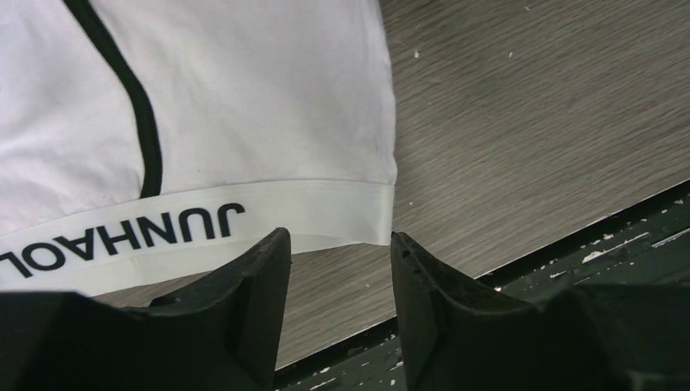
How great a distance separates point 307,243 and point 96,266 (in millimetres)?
119

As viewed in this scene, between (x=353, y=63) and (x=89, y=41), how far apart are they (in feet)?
0.432

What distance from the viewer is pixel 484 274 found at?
0.667 feet

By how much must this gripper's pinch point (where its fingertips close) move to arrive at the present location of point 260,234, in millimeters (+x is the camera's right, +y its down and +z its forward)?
(-44, 2, 44)

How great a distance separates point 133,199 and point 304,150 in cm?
9.5

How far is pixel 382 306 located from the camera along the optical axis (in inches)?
8.04

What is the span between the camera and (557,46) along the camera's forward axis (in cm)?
18.2

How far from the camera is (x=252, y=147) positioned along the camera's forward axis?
0.607 ft

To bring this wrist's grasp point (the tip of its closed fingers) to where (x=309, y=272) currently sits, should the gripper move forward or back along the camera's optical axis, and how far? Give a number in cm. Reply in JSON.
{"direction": "forward", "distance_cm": 4.9}

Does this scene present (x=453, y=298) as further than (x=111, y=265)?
No

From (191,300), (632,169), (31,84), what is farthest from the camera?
(632,169)

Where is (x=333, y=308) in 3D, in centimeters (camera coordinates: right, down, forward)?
(-0.7, 6.4, 20.3)

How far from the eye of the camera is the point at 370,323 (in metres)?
0.206

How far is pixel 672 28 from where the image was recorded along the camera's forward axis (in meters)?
0.182

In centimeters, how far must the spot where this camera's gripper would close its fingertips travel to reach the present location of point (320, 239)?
4.8

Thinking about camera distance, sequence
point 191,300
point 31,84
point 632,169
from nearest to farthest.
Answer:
1. point 191,300
2. point 31,84
3. point 632,169

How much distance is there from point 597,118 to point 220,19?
0.673 ft

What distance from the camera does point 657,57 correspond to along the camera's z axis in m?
0.185

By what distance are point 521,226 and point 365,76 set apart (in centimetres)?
12.0

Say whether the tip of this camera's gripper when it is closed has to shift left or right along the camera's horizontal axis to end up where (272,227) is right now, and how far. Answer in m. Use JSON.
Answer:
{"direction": "left", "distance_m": 0.037}

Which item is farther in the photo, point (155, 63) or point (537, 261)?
point (537, 261)

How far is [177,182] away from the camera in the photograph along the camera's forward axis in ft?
0.612

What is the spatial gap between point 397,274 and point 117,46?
174 mm

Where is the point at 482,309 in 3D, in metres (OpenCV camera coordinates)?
(0.027, 0.022, 0.069)

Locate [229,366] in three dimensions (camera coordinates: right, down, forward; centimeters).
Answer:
(-2.4, 3.5, 7.3)

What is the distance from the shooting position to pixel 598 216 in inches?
7.85

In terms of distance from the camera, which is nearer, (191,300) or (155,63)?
(191,300)
